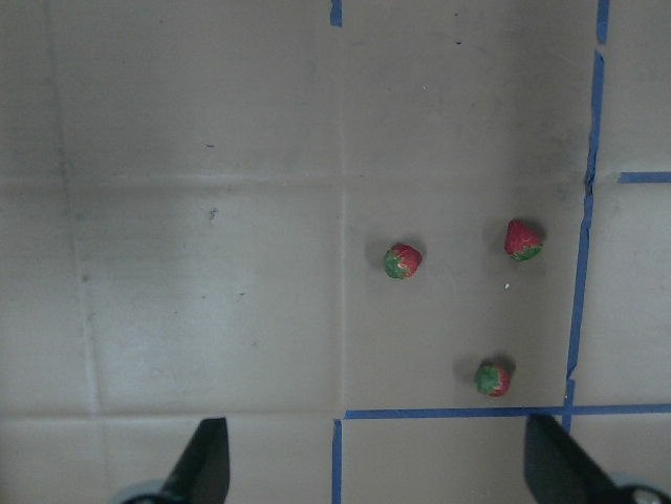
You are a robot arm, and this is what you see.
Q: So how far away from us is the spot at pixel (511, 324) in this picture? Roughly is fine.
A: 48 centimetres
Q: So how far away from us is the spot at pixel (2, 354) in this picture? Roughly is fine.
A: 48 centimetres
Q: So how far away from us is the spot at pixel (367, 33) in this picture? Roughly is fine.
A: 43 centimetres
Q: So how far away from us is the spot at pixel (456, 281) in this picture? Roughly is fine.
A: 47 centimetres
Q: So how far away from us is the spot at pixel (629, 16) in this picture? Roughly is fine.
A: 43 centimetres
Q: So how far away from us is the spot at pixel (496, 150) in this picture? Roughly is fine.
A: 45 centimetres
